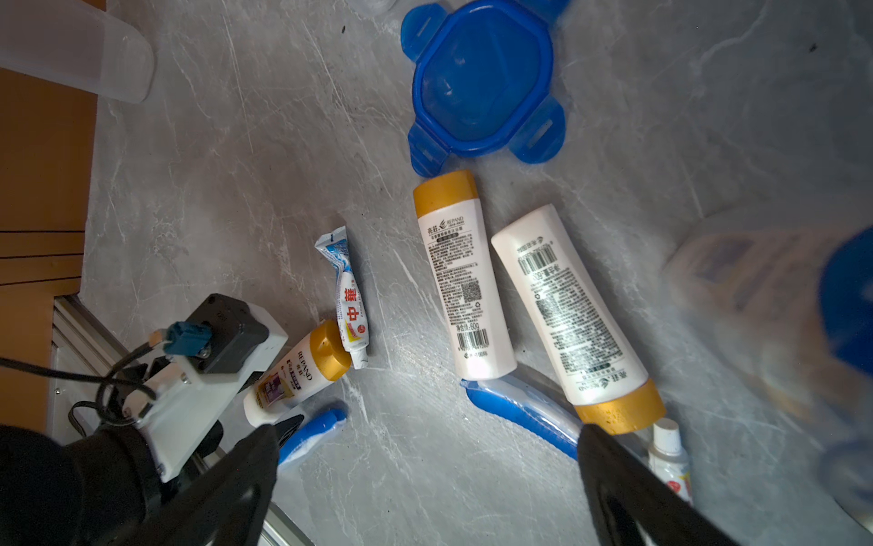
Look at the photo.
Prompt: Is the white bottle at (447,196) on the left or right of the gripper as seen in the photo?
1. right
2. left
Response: 1.

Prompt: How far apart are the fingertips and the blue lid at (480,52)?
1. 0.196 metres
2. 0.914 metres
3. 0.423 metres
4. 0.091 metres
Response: 1.

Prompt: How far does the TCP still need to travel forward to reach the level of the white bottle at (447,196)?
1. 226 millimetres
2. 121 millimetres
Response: 2.

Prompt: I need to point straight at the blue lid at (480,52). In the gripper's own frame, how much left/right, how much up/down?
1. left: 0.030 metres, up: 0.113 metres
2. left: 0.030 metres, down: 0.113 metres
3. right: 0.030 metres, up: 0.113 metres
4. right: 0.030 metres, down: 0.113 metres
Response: 3.

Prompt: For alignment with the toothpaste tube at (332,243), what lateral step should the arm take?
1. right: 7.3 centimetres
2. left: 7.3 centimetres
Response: 2.

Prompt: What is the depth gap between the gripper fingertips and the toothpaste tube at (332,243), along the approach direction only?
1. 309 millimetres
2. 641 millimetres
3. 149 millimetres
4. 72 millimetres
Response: 3.

